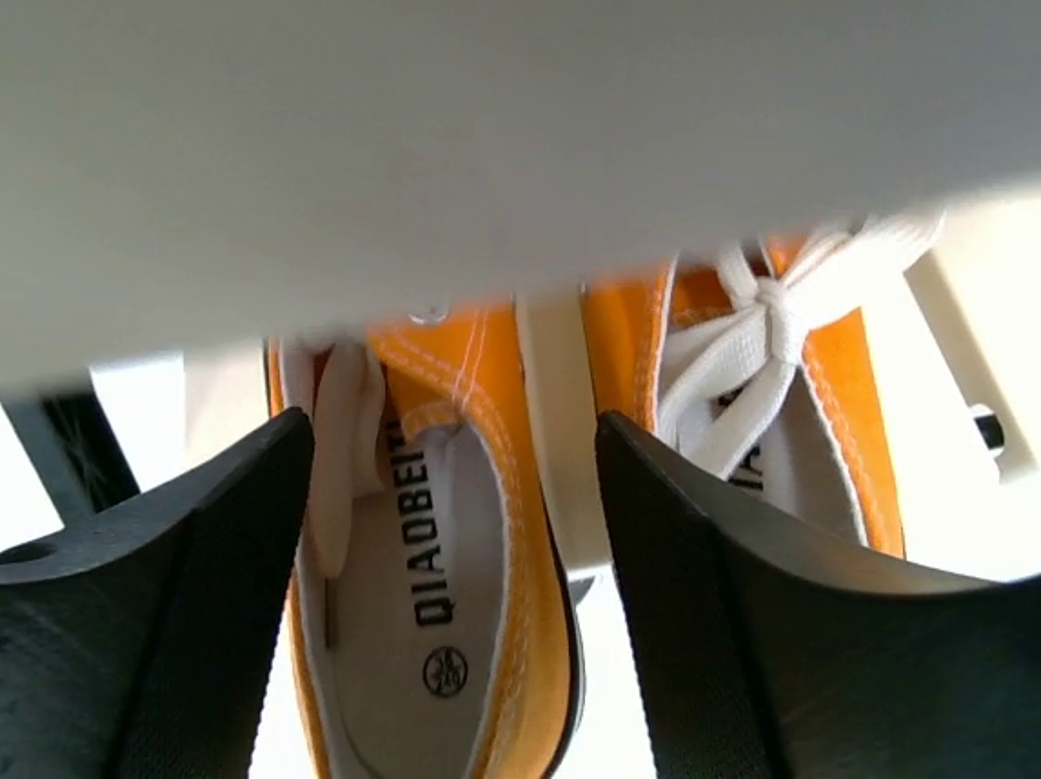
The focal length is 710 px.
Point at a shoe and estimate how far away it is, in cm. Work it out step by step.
Pixel: (733, 353)
Endpoints: (591, 351), (875, 382)
Size in pixels = √((875 - 591)² + (382 - 351)²) = 286 px
Real size ≈ 6.1 cm
Distance = focal length × real size / size in pixels = 710 × 6.1 / 286 = 15.1 cm
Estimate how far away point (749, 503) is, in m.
0.095
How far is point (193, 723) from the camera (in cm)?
8.8
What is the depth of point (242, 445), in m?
0.122
